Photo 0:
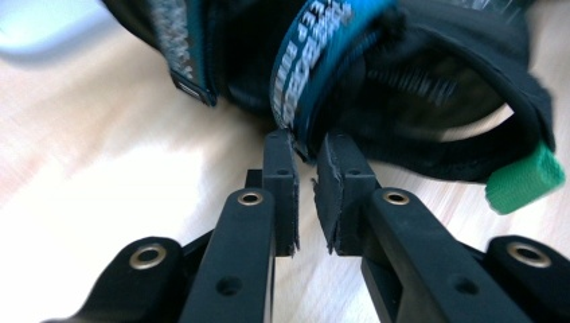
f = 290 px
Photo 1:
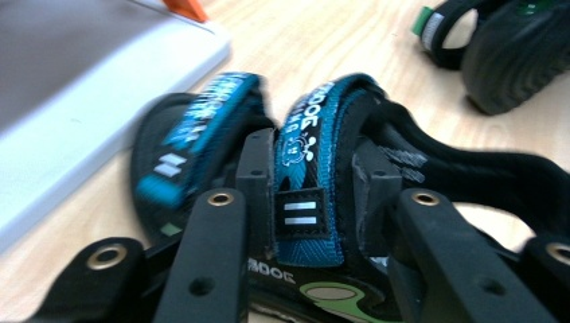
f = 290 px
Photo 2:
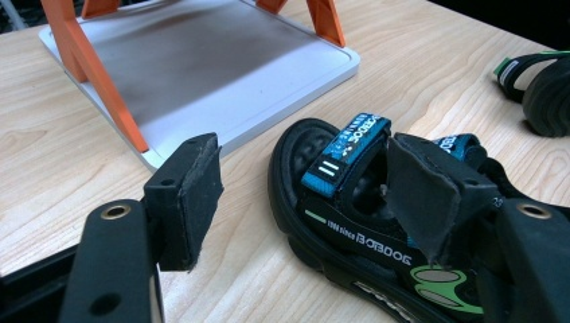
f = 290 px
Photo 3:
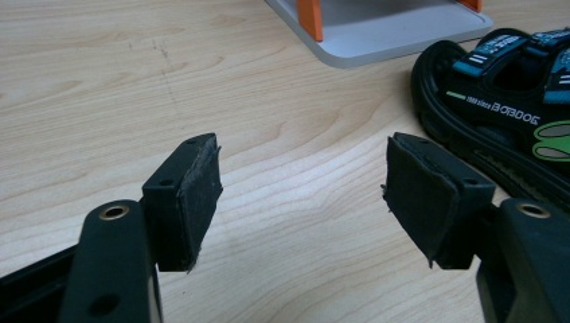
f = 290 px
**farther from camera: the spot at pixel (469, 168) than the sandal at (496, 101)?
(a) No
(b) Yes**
(a)

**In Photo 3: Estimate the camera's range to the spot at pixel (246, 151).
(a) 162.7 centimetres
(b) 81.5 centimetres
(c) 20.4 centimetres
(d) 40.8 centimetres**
(c)

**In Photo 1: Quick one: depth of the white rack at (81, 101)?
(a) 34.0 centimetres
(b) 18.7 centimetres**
(b)

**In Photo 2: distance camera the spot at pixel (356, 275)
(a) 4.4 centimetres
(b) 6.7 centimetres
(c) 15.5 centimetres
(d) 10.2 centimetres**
(c)

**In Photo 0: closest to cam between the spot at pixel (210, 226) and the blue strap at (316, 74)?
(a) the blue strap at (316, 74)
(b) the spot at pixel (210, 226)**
(a)

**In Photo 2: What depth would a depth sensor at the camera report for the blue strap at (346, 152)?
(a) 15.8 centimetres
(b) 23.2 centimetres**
(a)

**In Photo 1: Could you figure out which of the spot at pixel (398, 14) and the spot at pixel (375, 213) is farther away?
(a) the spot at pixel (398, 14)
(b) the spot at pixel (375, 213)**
(a)

